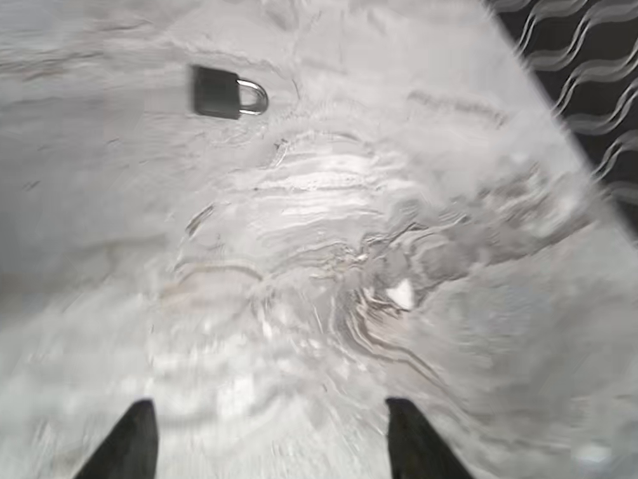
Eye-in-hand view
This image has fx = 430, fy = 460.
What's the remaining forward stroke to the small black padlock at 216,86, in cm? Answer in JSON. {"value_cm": 23.1}
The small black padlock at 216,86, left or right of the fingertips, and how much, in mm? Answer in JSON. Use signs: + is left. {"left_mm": 37}
